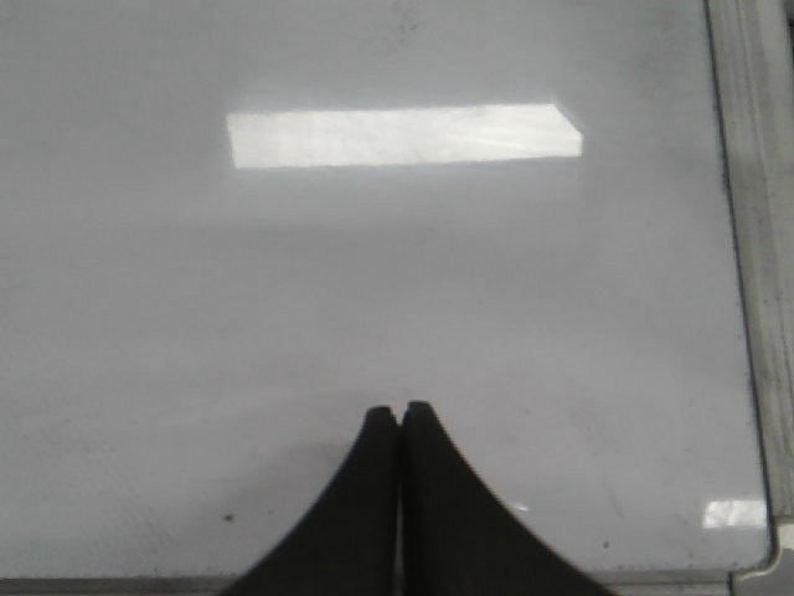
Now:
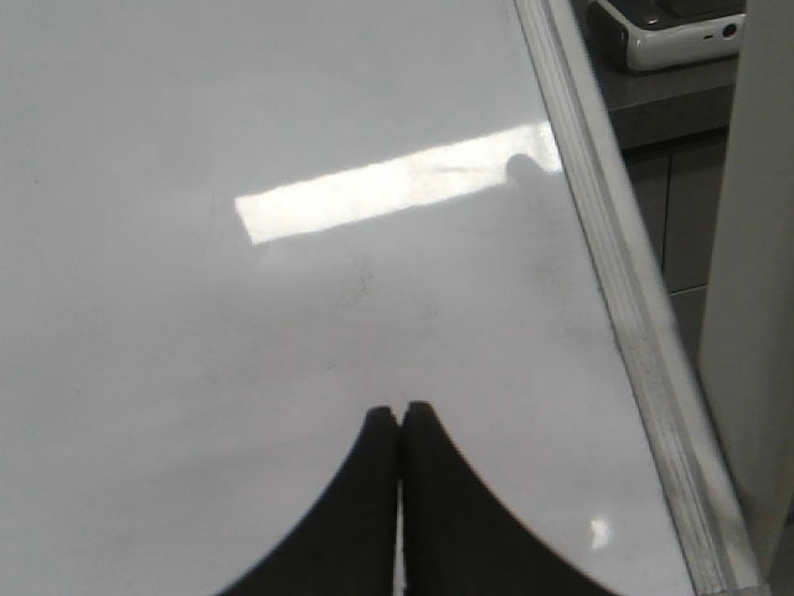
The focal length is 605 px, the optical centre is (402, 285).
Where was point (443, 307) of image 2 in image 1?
[503, 89]
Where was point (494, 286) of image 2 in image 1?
[576, 76]
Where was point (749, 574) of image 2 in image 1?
out of view
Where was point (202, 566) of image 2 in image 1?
[109, 353]
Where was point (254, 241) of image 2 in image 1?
out of view
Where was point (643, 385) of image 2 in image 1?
[751, 237]
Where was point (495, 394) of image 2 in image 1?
[551, 213]
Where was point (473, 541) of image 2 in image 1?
on the gripper
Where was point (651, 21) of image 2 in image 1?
out of view
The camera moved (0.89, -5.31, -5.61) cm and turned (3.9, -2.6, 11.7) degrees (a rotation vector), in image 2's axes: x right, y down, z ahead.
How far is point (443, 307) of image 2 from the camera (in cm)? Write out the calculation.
Same point in image 1: (503, 89)
Lens distortion: small
Without the rotation = (503, 89) rotated by (-3.9, 2.6, -11.7) degrees = (492, 113)
Disparity in y = 113 − 307 = -194 px
Pixels from centre = 113 − 285 = -172 px
Depth = (focal length × move down − pixels from centre × move ahead) ÷ disparity = (605 × (-5.31) − (-172) × (-5.61)) ÷ (-194) = (-3212.55 − 964.92) ÷ (-194) = -4177.47 ÷ (-194) = 21.5 cm
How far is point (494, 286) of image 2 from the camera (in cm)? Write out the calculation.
Same point in image 1: (576, 76)
Lens distortion: small
Without the rotation = (576, 76) rotated by (-3.9, 2.6, -11.7) degrees = (560, 85)
Disparity in y = 85 − 286 = -201 px
Pixels from centre = 85 − 285 = -200 px
Depth = (focal length × move down − pixels from centre × move ahead) ÷ disparity = (605 × (-5.31) − (-200) × (-5.61)) ÷ (-201) = (-3212.55 − 1122) ÷ (-201) = -4334.55 ÷ (-201) = 21.6 cm
